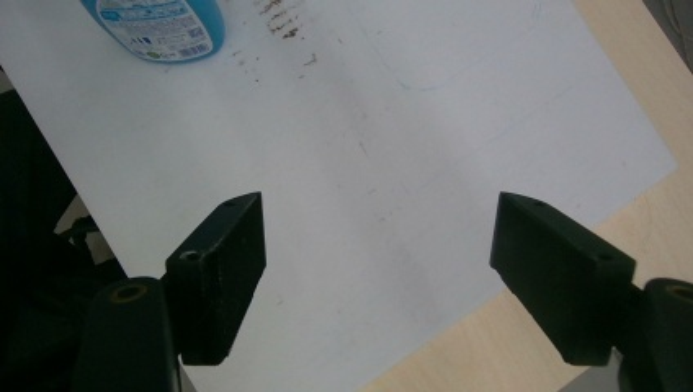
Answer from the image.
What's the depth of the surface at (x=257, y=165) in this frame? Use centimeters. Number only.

32.1

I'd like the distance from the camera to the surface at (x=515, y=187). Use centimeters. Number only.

33.3

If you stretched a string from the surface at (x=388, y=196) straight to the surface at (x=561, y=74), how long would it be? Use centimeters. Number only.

21.2

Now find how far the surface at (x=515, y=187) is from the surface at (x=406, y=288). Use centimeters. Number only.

14.0

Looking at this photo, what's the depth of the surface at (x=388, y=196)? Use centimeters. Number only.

32.5

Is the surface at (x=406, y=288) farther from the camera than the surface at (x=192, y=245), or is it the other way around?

surface at (x=406, y=288)

